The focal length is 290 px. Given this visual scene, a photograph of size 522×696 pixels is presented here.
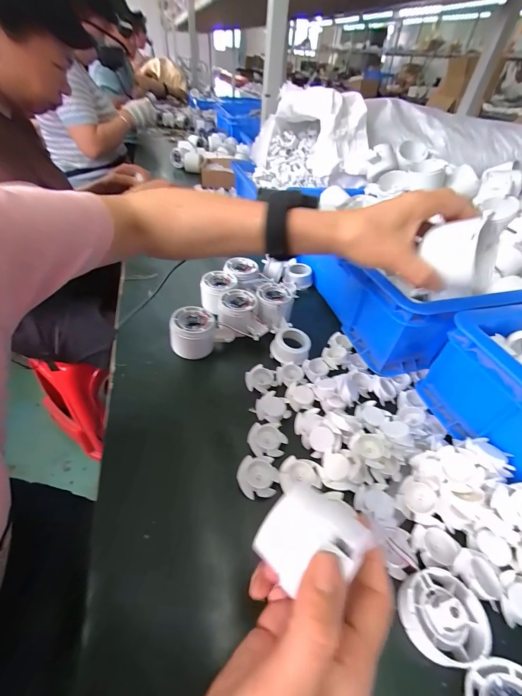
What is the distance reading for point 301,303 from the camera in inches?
22.23

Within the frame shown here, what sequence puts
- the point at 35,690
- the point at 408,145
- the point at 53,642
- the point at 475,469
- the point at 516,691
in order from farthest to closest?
the point at 408,145 > the point at 53,642 > the point at 35,690 > the point at 475,469 > the point at 516,691

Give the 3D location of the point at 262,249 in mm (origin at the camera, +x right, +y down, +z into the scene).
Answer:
(1, -100, 298)

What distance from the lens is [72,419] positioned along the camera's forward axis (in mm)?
933

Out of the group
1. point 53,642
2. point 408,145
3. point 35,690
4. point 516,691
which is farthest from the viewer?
point 408,145

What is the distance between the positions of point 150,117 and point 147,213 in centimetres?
115.6

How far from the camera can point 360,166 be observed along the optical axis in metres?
0.576

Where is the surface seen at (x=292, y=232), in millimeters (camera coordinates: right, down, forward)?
(30, -110, 280)

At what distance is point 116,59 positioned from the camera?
1.768ft

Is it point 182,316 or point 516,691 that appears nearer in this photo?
point 516,691

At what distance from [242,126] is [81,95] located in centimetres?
56.0

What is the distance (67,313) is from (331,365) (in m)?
0.593

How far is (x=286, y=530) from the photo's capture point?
16.7 cm

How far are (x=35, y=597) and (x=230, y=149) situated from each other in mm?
1253

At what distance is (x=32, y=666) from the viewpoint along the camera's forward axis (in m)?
0.340

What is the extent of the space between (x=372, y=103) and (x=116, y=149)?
102.0cm

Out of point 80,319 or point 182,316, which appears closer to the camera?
point 182,316

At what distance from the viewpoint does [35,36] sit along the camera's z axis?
47.8 centimetres

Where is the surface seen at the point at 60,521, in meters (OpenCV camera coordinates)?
(-0.302, 0.262, 0.443)

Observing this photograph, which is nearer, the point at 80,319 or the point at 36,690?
the point at 36,690

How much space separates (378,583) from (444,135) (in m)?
0.810

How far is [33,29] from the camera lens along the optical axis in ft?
1.556

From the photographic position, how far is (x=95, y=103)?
1.000m
